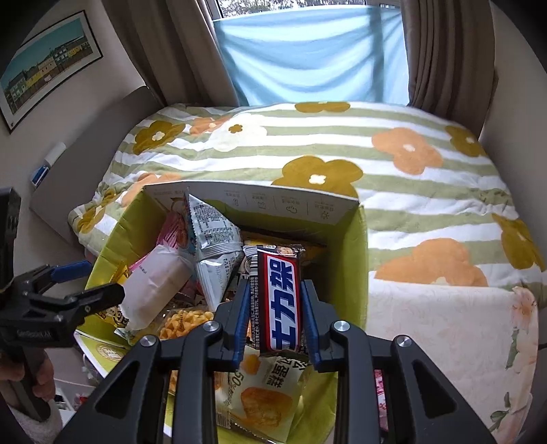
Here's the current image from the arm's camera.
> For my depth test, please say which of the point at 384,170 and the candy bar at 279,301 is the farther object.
point at 384,170
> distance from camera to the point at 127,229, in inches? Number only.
10.0
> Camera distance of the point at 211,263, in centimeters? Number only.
18.5
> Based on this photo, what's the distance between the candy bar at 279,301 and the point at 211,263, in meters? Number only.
0.096
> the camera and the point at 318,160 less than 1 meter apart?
yep
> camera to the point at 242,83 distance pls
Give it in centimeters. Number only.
113.8
